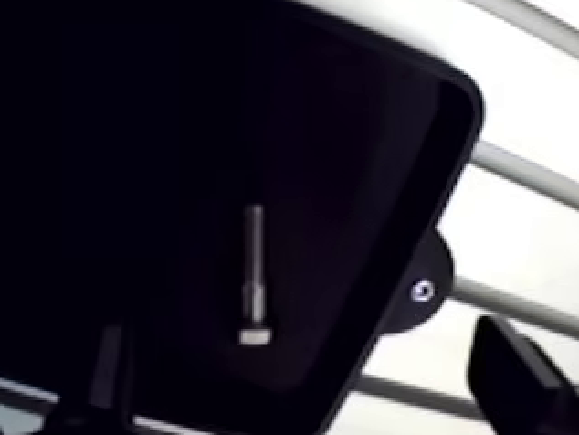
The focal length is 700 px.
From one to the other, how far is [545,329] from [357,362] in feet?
0.294

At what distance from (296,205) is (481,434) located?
14.5 centimetres

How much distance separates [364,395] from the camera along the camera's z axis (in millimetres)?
273

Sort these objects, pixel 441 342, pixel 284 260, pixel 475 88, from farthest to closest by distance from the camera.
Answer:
pixel 441 342
pixel 284 260
pixel 475 88

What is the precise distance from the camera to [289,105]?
210mm

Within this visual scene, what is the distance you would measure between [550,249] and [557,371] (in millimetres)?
117

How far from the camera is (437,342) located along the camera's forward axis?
0.265m

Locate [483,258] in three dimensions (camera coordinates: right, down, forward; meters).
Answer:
(0.072, 0.014, 0.253)

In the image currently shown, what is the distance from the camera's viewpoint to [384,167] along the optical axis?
223 mm

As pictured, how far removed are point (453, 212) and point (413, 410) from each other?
0.088 m

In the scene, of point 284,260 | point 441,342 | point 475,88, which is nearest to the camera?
point 475,88

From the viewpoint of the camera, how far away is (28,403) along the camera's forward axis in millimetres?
255

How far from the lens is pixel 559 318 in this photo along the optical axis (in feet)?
0.912

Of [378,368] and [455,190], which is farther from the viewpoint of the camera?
[378,368]

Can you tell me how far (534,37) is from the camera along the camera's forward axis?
0.726ft

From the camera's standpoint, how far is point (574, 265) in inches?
10.26

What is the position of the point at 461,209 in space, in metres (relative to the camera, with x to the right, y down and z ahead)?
(0.061, -0.003, 0.243)

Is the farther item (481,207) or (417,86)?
(481,207)

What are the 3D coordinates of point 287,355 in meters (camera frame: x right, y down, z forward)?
(0.000, 0.048, 0.245)

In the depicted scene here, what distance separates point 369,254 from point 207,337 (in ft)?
0.203

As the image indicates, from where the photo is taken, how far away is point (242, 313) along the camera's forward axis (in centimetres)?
23.0

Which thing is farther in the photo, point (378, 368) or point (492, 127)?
point (378, 368)

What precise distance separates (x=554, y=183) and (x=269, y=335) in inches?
4.73
